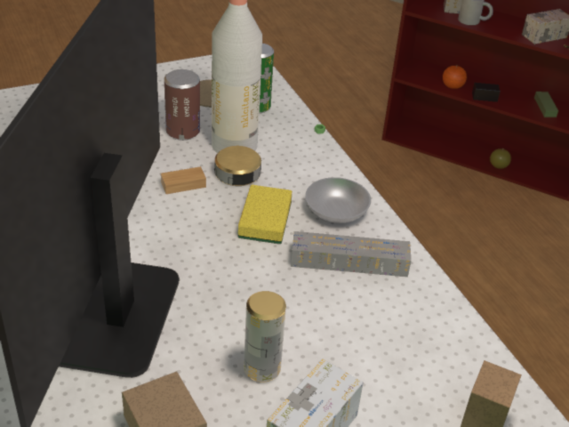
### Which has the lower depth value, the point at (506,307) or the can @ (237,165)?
the can @ (237,165)

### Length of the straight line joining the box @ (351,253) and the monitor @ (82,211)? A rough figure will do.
0.5m

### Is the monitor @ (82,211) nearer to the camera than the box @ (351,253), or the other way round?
the monitor

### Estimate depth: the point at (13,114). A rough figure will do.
1.7m

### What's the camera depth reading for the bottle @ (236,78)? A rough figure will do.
1.5m

